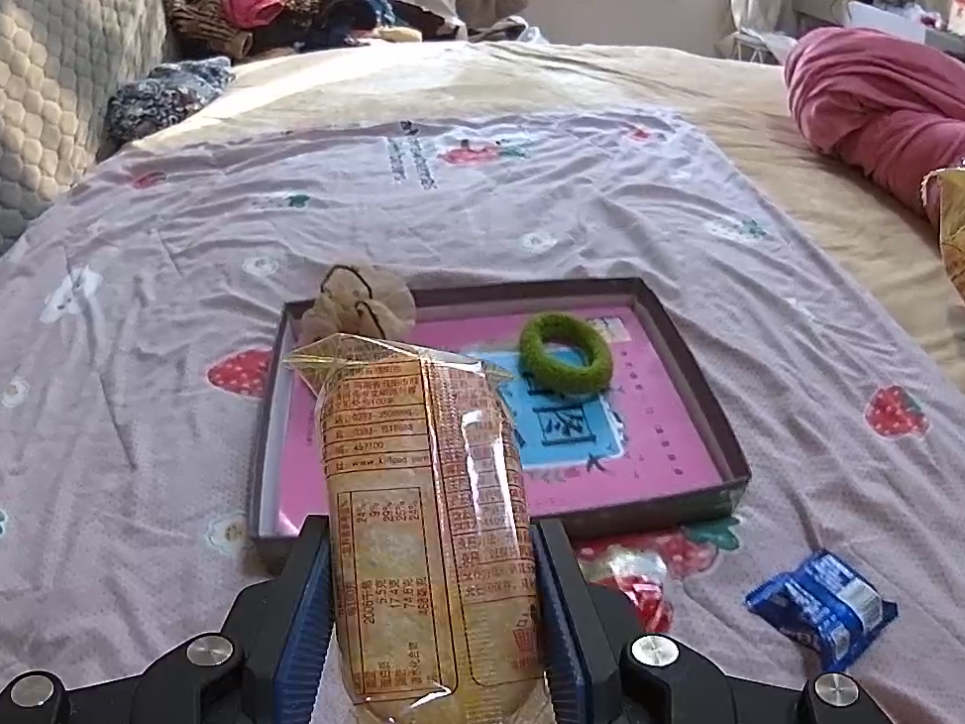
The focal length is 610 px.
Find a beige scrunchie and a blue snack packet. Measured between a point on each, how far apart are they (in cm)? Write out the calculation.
Beige scrunchie: at (358, 301), depth ≈ 43.9 cm
Blue snack packet: at (825, 606), depth ≈ 26.5 cm
Offset across the image ≈ 32.0 cm
Depth offset = 43.9 - 26.5 = 17.4 cm
Total distance = √(offset across the image² + depth offset²) = √(32.0² + 17.4²) = 36.4 cm
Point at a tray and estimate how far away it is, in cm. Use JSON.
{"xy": [644, 454], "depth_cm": 39.0}
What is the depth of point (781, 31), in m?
2.34
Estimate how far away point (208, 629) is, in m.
0.30
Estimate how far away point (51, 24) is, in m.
0.84
